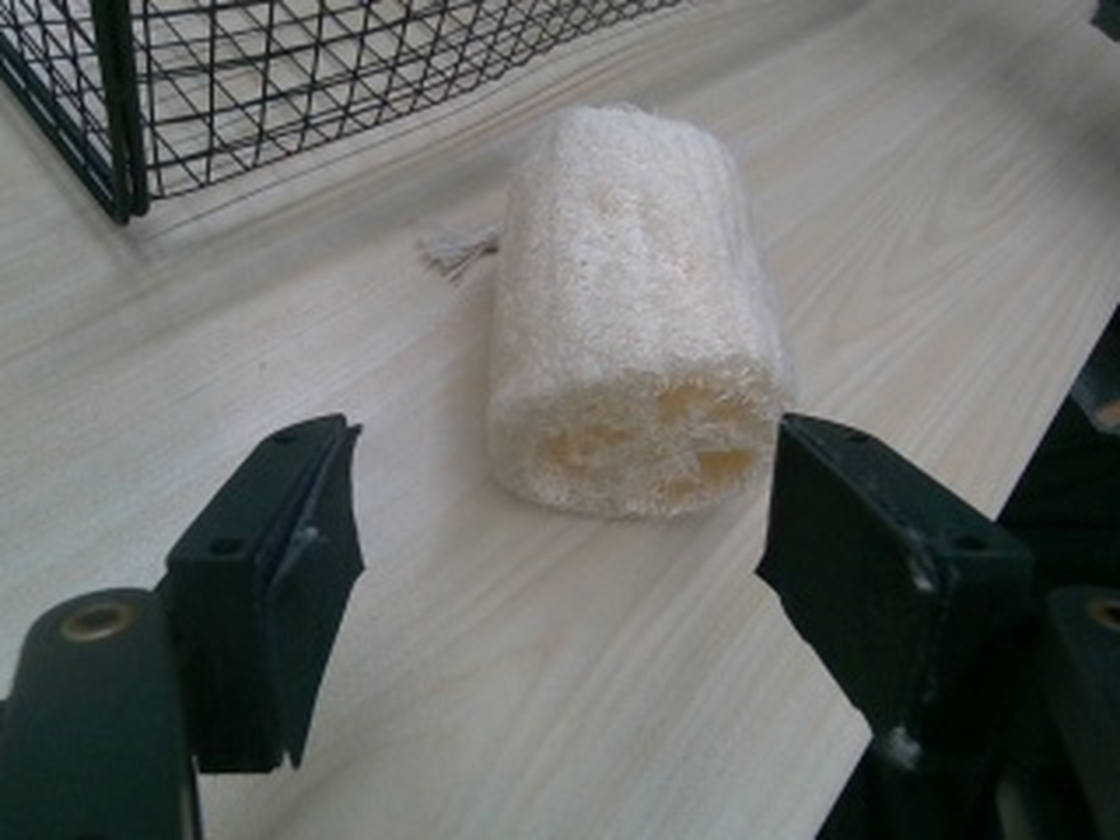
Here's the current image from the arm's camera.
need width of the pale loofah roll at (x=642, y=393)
around 5.6 centimeters
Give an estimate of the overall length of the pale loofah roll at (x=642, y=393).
around 9.1 centimeters
